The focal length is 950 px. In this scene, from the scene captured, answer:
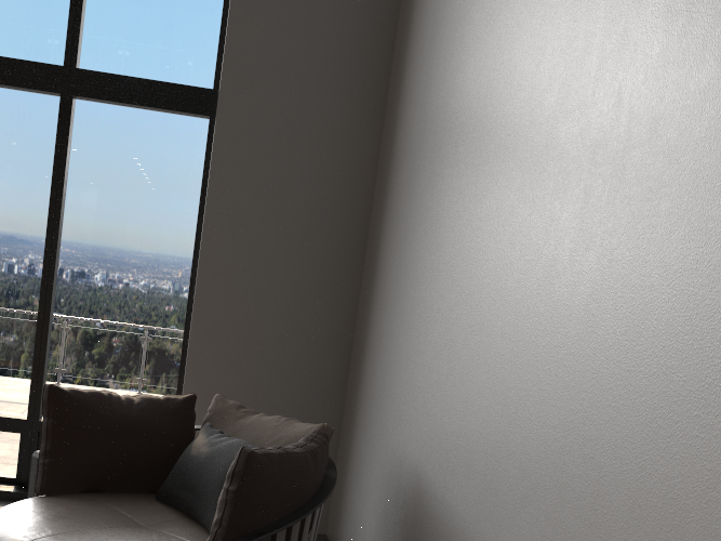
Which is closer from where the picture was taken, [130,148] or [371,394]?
[371,394]

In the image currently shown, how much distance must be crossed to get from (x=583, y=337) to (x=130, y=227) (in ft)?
12.3

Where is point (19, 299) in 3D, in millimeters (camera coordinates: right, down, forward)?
(-2020, 166, 5506)

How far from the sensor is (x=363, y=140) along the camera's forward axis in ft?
18.3

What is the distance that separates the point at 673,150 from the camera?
6.97ft

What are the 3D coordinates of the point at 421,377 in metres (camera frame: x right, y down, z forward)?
(0.25, 0.44, 3.93)

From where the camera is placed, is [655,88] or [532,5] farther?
[532,5]

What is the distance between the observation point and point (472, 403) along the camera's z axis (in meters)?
3.20

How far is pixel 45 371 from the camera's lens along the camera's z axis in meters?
5.50

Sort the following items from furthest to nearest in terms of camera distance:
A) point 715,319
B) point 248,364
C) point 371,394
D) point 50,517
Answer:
point 248,364, point 371,394, point 50,517, point 715,319

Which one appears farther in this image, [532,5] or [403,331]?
[403,331]

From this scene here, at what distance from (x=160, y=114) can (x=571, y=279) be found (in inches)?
144

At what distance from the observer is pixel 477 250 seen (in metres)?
3.42

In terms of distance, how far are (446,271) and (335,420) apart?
2.06 meters

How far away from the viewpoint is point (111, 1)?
559 cm

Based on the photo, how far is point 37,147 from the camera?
5517 mm

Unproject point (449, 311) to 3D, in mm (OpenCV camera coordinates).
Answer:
(338, 158, 3663)

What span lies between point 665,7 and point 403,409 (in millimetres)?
2265

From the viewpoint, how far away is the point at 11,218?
549 cm

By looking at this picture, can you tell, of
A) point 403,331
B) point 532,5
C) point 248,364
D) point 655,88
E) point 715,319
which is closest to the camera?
point 715,319

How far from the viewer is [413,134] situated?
4760 millimetres

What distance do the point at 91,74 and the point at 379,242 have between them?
1928 millimetres

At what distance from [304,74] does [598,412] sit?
144 inches
